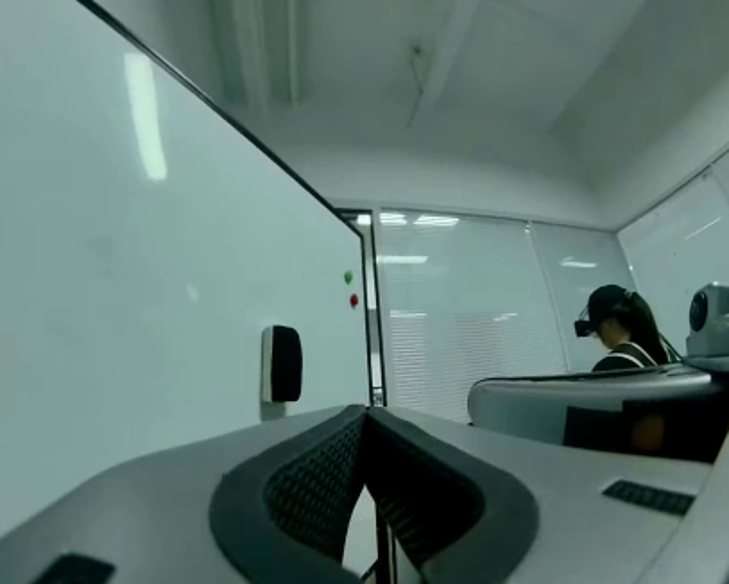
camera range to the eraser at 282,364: 37.3 cm
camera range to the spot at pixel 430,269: 170.4 cm
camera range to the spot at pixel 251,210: 40.8 cm
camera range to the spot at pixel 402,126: 205.5 cm
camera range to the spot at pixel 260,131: 183.9 cm
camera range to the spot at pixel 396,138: 199.6 cm
